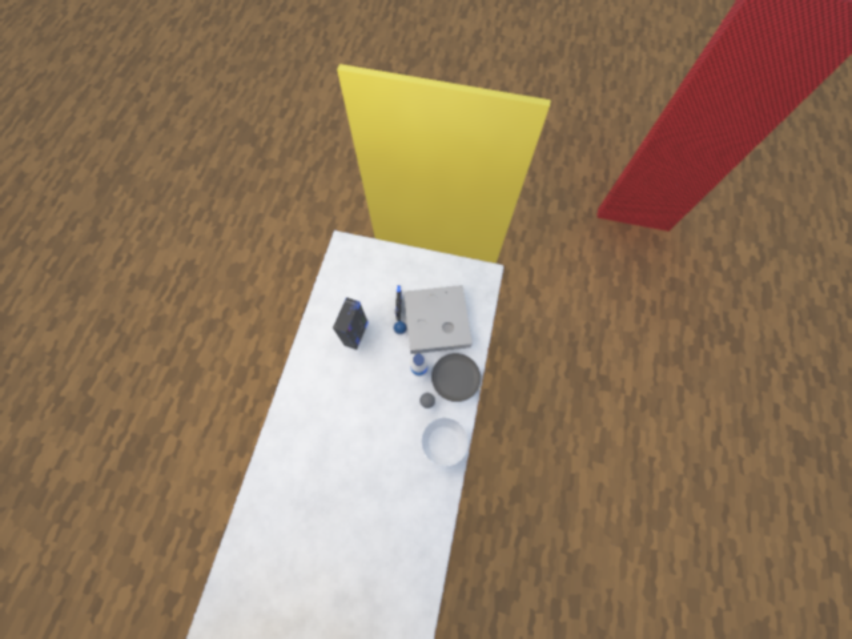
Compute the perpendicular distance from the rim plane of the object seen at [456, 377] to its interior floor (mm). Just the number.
14
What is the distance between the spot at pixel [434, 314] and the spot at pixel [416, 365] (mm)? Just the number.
171
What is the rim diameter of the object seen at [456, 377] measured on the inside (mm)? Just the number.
133
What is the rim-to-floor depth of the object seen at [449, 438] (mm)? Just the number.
49
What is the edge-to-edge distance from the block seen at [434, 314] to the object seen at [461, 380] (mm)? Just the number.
14
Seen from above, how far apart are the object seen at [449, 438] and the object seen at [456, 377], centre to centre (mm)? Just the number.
172
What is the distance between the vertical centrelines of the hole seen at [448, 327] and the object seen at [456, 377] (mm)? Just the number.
135
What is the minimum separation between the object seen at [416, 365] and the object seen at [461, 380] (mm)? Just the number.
12
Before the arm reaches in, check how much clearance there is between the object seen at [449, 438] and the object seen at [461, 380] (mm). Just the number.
51
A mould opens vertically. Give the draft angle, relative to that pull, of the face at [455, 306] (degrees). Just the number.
90
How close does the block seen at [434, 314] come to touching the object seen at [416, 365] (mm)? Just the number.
18
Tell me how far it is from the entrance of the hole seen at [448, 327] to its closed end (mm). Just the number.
15
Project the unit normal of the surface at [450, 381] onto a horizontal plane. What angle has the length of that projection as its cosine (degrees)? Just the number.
90
